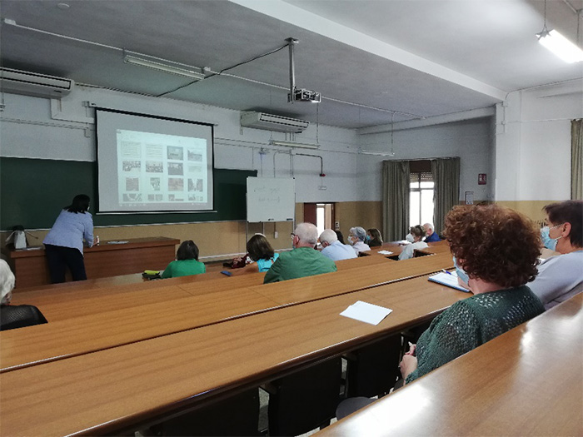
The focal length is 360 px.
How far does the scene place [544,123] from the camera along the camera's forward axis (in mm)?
6484

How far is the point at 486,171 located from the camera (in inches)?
305

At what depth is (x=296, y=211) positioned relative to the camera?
345 inches

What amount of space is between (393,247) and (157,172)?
4337 mm

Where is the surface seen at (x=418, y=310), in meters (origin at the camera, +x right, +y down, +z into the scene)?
(0.58, 0.42, 1.65)

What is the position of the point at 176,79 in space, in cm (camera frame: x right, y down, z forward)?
(-175, -211, 547)

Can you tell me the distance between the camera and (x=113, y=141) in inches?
236

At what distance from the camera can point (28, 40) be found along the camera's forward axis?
4.16 metres

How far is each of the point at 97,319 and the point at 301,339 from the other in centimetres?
85

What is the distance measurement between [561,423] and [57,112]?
665cm

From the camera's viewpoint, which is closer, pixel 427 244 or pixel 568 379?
pixel 568 379

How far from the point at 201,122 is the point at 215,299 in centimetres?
585

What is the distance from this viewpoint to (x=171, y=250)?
611cm

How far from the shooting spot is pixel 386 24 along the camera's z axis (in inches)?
159

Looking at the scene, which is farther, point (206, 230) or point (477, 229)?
point (206, 230)

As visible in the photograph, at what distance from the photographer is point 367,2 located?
354 centimetres

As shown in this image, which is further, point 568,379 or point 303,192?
point 303,192

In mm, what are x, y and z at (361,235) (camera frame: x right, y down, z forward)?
(1062, 267, 5504)

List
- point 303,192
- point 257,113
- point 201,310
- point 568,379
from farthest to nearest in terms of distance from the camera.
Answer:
1. point 303,192
2. point 257,113
3. point 201,310
4. point 568,379

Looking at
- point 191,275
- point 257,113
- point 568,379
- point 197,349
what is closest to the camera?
point 568,379

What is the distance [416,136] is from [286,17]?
20.1 feet

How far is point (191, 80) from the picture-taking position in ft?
18.0

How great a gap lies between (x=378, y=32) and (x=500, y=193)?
419cm
